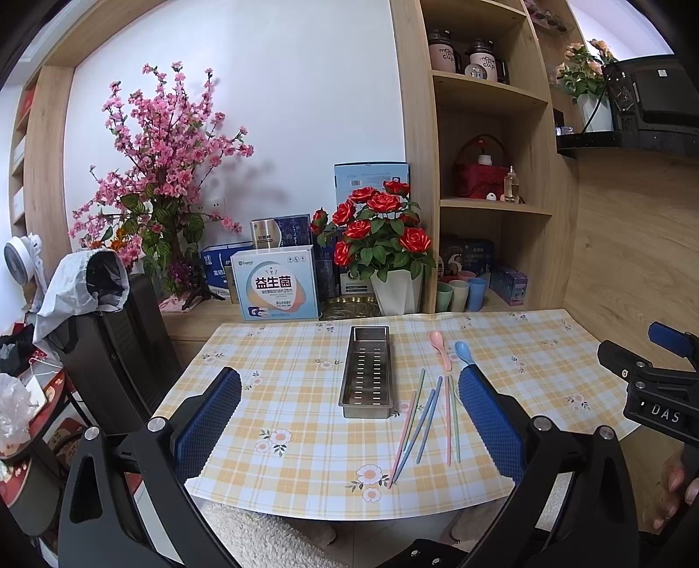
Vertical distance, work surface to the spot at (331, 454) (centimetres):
0.0
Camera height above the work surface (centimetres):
39.1
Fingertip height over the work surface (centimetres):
31.0
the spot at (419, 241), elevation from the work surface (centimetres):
25.3
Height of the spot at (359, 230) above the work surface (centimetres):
28.3
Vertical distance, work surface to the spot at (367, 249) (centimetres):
23.5
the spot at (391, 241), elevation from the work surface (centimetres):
24.8
